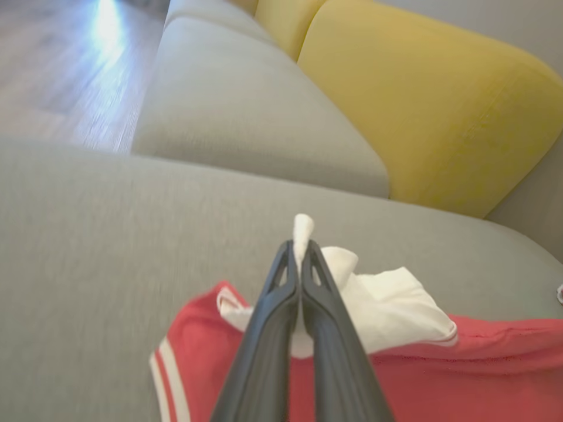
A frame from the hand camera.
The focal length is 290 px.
<question>I want to know how far the spot at (x=74, y=355) is from the camera.</question>
<answer>6.6 inches</answer>
<question>Looking at this photo, is the yellow back cushion at pixel (x=438, y=99) farther from the camera than the garment at pixel (x=392, y=305)? Write 1 for yes and 0 for no.</question>
<answer>1</answer>
<question>Is the spot at (x=7, y=407) more distant from the camera than 10 inches? Write 1 for yes and 0 for no.</question>
<answer>0</answer>
<question>Tell me whether the spot at (x=141, y=124) is closer to the camera than the spot at (x=551, y=198). Write 1 for yes and 0 for no.</question>
<answer>1</answer>
